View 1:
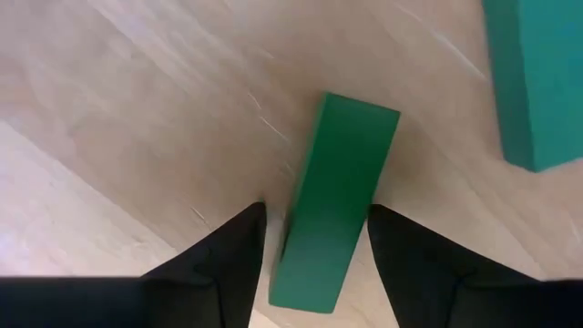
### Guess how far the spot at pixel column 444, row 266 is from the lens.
It's roughly 2.5 in from the lens.

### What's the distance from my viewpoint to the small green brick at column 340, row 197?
Roughly 3.8 in from the viewpoint.

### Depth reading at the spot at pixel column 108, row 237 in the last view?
The spot at pixel column 108, row 237 in the last view sits about 4.0 in away.

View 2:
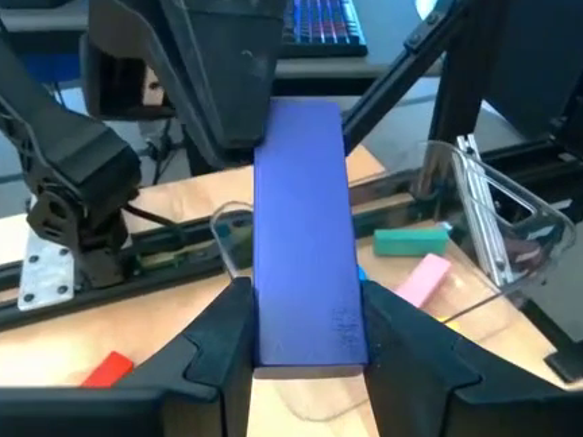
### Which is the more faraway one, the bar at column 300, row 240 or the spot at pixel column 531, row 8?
the spot at pixel column 531, row 8

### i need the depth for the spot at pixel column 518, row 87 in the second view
86.3 in from the camera.

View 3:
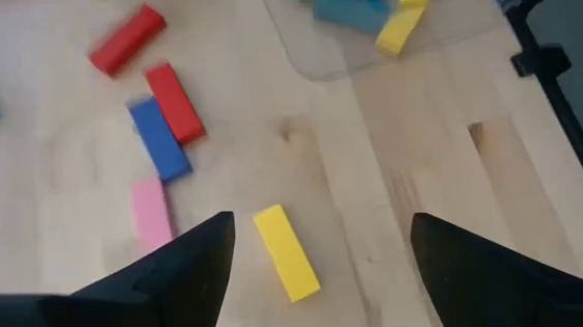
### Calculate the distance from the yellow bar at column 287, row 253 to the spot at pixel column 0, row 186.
Around 9.5 in, point to point.

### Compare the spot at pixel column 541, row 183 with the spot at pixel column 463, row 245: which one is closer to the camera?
That would be the spot at pixel column 463, row 245.

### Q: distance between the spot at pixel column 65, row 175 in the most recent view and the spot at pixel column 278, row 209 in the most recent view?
Around 7.1 in, point to point.

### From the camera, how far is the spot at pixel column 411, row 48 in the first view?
About 3.5 in from the camera.

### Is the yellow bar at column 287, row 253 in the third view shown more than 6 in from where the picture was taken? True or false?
true

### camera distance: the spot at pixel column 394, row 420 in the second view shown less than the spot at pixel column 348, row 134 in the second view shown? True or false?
true

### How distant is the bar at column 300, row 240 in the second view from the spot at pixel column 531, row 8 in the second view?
95.1 in or so.

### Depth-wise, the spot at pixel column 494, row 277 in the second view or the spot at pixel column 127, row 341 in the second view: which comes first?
The spot at pixel column 127, row 341 in the second view is closer to the camera.

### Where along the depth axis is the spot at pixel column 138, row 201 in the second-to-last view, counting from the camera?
Maybe 21.4 in.

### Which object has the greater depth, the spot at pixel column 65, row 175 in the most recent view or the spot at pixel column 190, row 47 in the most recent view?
The spot at pixel column 190, row 47 in the most recent view is further.

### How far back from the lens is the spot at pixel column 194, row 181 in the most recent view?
11.2 in or so.

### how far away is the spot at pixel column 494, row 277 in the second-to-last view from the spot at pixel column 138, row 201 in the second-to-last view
About 16.3 in, straight-line.

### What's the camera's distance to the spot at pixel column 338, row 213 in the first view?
I'd estimate 3.9 in.

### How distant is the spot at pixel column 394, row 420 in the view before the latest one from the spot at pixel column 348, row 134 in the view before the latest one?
They're about 13.9 in apart.

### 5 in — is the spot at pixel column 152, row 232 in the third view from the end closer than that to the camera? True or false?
true

